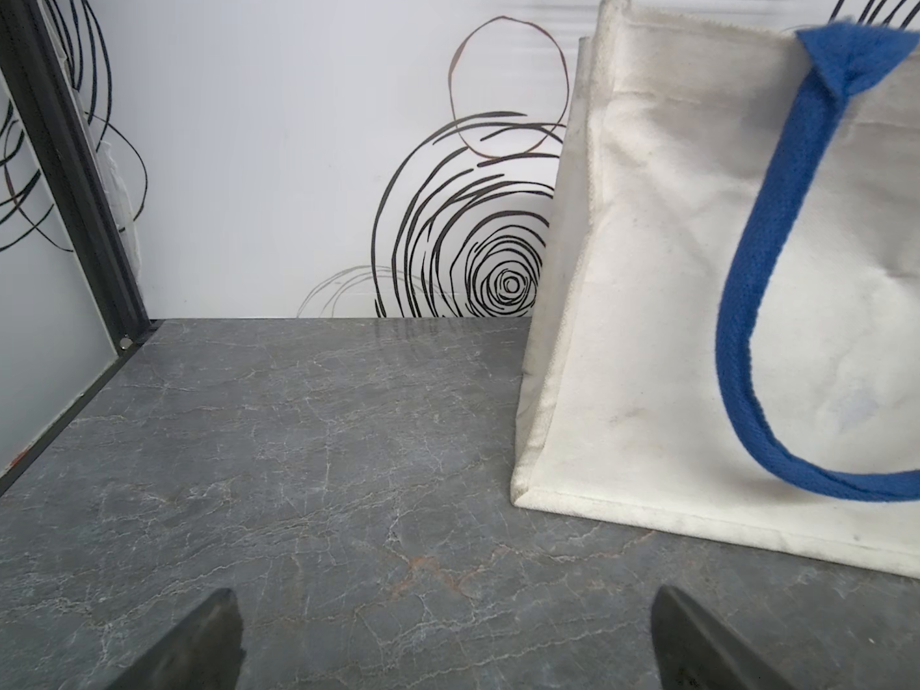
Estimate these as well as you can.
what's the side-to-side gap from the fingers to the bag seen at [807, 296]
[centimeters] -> right: 16.9 cm
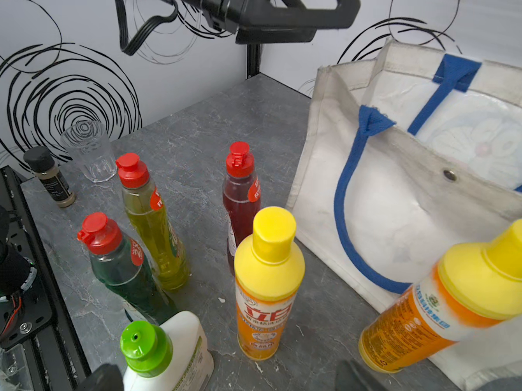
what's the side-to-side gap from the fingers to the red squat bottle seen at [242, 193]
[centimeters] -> right: 1.3 cm
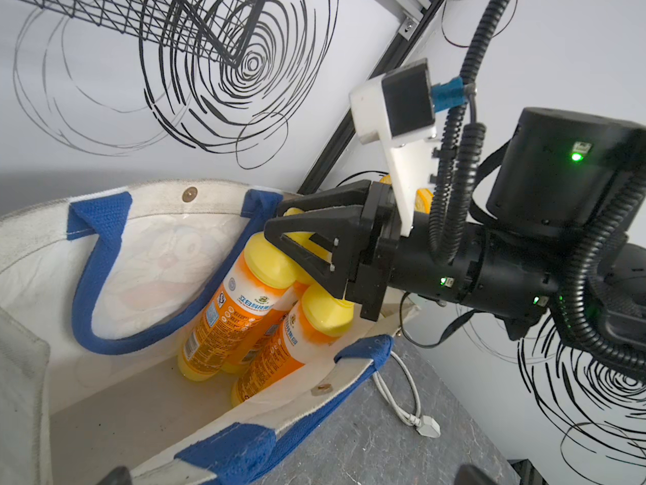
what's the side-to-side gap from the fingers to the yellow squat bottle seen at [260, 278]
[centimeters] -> left: 2.7 cm
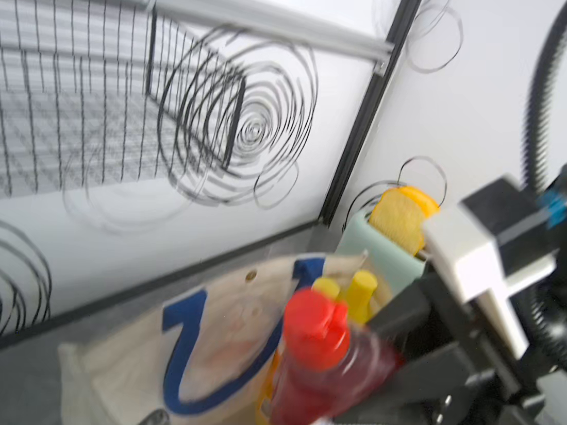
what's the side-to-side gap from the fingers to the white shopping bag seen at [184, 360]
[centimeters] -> left: 13.3 cm
